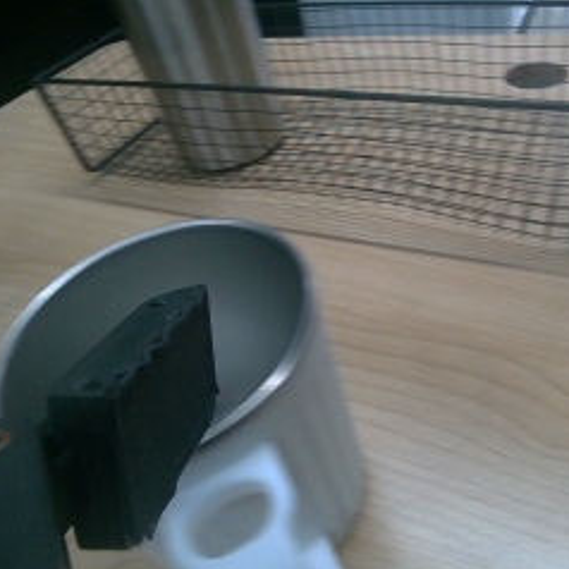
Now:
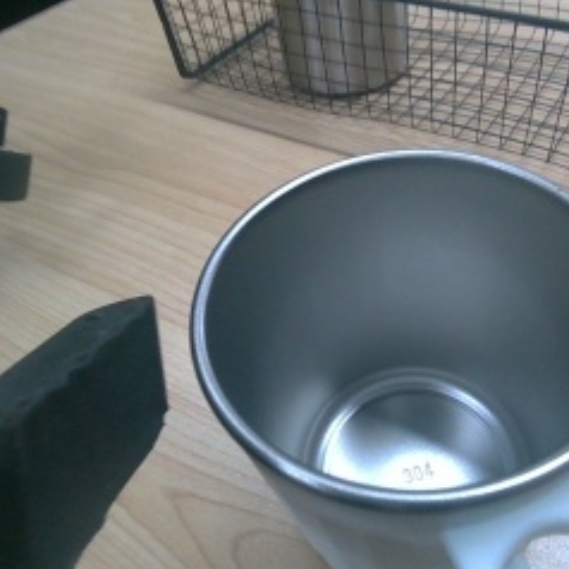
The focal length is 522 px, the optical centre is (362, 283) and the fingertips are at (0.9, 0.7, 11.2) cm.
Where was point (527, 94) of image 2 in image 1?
[381, 151]
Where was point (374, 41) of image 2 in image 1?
[248, 125]
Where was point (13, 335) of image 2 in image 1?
out of view
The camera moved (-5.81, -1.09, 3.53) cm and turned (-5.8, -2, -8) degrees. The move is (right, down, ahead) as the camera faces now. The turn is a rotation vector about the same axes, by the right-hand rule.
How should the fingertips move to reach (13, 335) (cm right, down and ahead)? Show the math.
Same point in image 1: out of view, so can't triangulate
Depth: about 23.5 cm
Right of the camera: about -15.9 cm
Down from the camera: about 2.4 cm
From the fingertips = (right, down, depth) - fingertips = (-15.9, 2.4, 23.5) - (0.9, 0.7, 11.2) = (-16.8, 1.7, 12.3) cm
Is that point where the fingertips would close? no
